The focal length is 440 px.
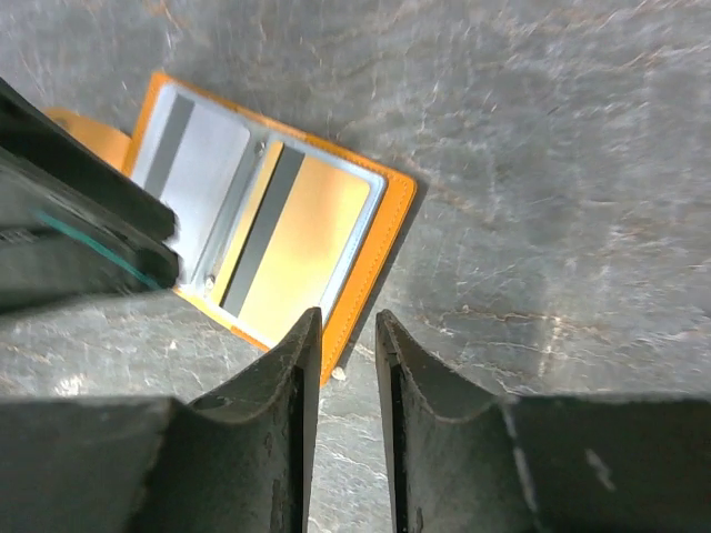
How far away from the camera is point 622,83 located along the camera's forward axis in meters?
0.162

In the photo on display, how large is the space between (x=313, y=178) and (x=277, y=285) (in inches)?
2.07

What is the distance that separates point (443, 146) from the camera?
0.185 meters

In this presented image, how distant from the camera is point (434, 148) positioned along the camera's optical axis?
187mm

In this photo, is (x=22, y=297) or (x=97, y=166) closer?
(x=22, y=297)

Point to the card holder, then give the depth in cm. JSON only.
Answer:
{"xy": [390, 227], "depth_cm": 18.9}

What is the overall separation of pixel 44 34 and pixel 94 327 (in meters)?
0.180

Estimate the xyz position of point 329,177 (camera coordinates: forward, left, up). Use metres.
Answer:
(0.193, 0.011, 0.040)

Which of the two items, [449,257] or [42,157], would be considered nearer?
[42,157]

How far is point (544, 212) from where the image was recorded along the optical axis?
173 mm

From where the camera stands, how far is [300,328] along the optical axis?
125 mm

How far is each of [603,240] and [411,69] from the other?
10.6 cm

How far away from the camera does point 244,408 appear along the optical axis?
70 millimetres

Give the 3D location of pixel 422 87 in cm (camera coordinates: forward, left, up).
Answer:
(18.7, -3.0, 7.8)

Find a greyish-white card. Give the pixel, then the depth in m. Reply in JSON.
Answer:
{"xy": [206, 168], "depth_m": 0.215}

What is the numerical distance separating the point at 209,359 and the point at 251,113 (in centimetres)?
12.9

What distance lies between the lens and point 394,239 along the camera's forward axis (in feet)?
0.635

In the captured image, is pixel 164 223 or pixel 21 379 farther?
pixel 21 379

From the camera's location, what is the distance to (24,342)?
0.281m
